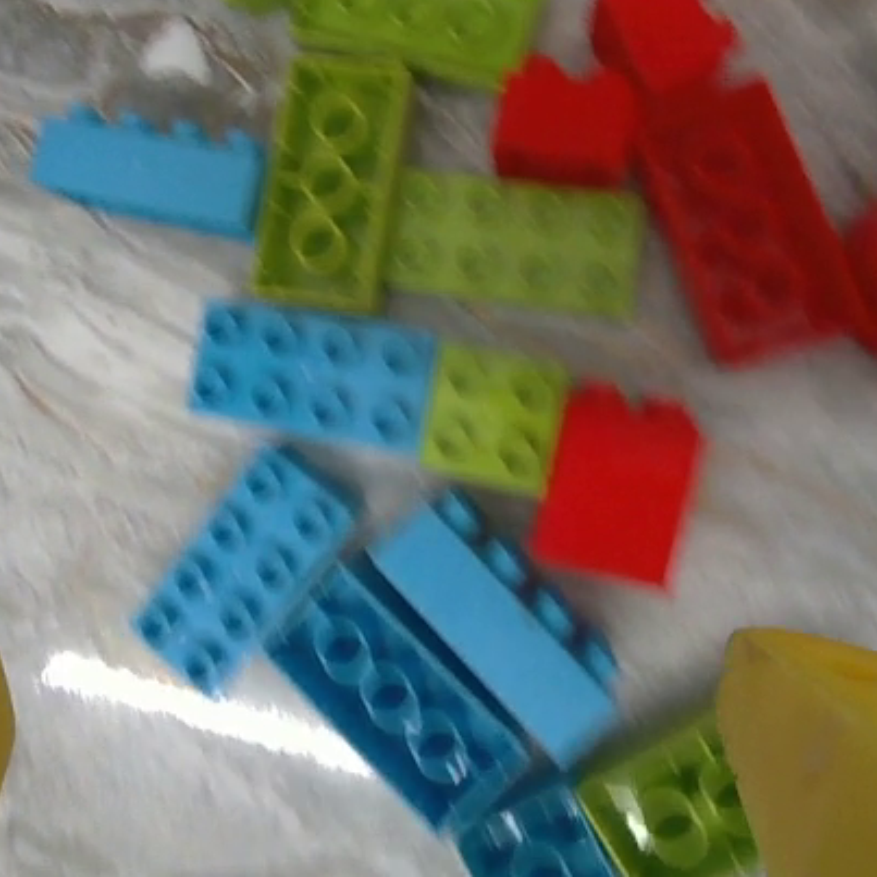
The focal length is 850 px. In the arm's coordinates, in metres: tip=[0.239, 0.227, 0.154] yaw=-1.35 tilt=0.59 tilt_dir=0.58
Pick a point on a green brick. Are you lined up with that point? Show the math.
Green brick: pixel (342, 116)
Where the gripper would land: (466, 553)
Gap right in the picture ≈ -0.029 m
Gap up in the picture ≈ 0.112 m
Picture right, in the arm's axes = (cos(yaw), sin(yaw)) = (cos(-1.35), sin(-1.35)) = (0.219, -0.976)
Picture up, in the arm's axes = (-sin(yaw), cos(yaw)) = (0.976, 0.219)
Move = gap right × picture right + gap up × picture up = -0.029 × (0.219, -0.976) + 0.112 × (0.976, 0.219) = (0.103, 0.053) m
Goal = tip + move = (0.239, 0.227) + (0.103, 0.053) = (0.342, 0.280) m
Distance to move = √(0.103² + 0.053²) = 0.116 m
Lined up (within 0.02 m)? 0.116 ≥ 0.02, so no
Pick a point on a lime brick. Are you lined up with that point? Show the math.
Lime brick: pixel (551, 246)
Where the gripper would land: (466, 553)
Gap right in the picture ≈ 0.023 m
Gap up in the picture ≈ 0.075 m
Picture right, in the arm's axes = (cos(yaw), sin(yaw)) = (cos(-1.35), sin(-1.35)) = (0.219, -0.976)
Picture up, in the arm's axes = (-sin(yaw), cos(yaw)) = (0.976, 0.219)
Move = gap right × picture right + gap up × picture up = 0.023 × (0.219, -0.976) + 0.075 × (0.976, 0.219) = (0.078, -0.006) m
Goal = tip + move = (0.239, 0.227) + (0.078, -0.006) = (0.317, 0.221) m
Distance to move = √(0.078² + (-0.006)²) = 0.078 m
Lined up (within 0.02 m)? 0.078 ≥ 0.02, so no
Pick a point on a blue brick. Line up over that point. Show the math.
Blue brick: pixel (275, 529)
Where the gripper would land: (466, 553)
Gap right in the picture ≈ -0.050 m
Gap up in the picture ≈ 0.004 m
Picture right, in the arm's axes = (cos(yaw), sin(yaw)) = (cos(-1.35), sin(-1.35)) = (0.219, -0.976)
Picture up, in the arm's axes = (-sin(yaw), cos(yaw)) = (0.976, 0.219)
Move = gap right × picture right + gap up × picture up = -0.050 × (0.219, -0.976) + 0.004 × (0.976, 0.219) = (-0.007, 0.050) m
Goal = tip + move = (0.239, 0.227) + (-0.007, 0.050) = (0.232, 0.277) m
Distance to move = √((-0.007)² + 0.050²) = 0.050 m
Lined up already (within 0.02 m)? 0.050 ≥ 0.02, so no
